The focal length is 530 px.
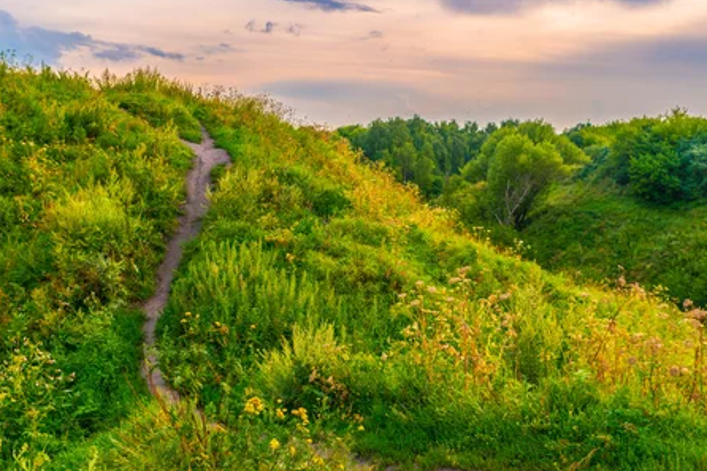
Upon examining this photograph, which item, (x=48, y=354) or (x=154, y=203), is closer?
(x=48, y=354)

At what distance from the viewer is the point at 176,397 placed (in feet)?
21.6

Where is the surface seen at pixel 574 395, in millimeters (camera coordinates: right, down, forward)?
(2267, 1649, 5536)

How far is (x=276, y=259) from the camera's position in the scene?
985 centimetres

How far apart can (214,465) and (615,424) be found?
12.0 ft

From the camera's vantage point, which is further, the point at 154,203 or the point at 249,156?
the point at 249,156

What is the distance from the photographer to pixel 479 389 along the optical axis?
582 cm

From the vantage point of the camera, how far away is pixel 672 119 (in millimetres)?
41633

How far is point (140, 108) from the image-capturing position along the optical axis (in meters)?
16.9

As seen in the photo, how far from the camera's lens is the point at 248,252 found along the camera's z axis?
9.43m

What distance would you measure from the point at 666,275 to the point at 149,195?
26.7m

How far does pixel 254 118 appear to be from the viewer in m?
19.1

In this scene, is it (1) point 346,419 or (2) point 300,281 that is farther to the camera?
(2) point 300,281

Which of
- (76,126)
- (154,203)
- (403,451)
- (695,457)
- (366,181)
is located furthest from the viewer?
(366,181)

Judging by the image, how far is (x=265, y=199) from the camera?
12.2 m

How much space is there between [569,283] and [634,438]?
825 cm

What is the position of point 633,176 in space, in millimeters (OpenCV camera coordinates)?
(19602, -4104, 38309)

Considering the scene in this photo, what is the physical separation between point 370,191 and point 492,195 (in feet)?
131

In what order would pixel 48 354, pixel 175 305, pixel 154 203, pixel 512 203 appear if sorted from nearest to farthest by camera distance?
pixel 48 354, pixel 175 305, pixel 154 203, pixel 512 203

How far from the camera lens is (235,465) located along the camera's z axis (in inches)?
144

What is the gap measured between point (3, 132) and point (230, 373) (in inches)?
367

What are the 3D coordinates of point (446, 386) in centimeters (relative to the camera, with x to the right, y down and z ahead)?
(104, 170, 600)

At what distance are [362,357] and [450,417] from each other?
5.56 ft
